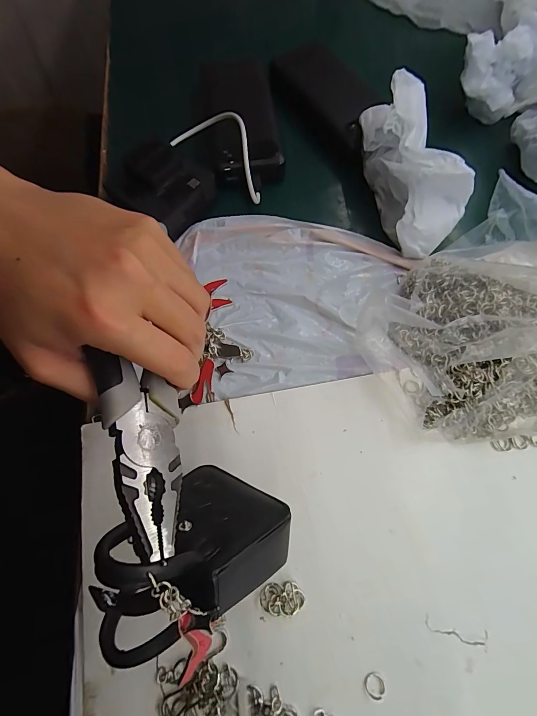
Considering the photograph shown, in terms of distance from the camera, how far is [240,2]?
24.63 inches

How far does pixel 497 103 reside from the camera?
1.139ft

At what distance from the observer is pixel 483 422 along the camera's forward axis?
258 millimetres

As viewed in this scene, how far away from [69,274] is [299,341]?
0.188 metres

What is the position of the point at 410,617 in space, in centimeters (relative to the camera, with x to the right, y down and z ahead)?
(9.8, 17.9, 22.6)

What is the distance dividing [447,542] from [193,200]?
1.153 feet

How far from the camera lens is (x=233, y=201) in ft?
1.119

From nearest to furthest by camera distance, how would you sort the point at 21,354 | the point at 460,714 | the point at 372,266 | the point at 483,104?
the point at 21,354 → the point at 460,714 → the point at 372,266 → the point at 483,104

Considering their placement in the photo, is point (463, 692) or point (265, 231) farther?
point (265, 231)

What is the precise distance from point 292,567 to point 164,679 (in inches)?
4.17

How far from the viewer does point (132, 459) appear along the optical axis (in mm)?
150

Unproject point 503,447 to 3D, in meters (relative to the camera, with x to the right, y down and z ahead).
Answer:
(0.186, 0.071, 0.262)

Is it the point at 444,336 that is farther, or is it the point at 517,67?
the point at 517,67

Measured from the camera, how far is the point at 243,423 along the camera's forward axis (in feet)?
0.878

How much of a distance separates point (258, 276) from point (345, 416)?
5.87 inches

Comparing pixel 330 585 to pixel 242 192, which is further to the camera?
pixel 242 192

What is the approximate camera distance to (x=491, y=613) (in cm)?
22.9

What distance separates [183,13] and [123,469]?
843 mm

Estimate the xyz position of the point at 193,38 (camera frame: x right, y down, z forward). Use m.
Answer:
(-0.153, -0.656, 0.700)

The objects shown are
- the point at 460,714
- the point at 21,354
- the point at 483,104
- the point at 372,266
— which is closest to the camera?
the point at 21,354

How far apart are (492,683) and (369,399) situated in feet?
0.662

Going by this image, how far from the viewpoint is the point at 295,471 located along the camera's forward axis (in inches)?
10.08

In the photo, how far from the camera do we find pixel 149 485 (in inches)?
5.90
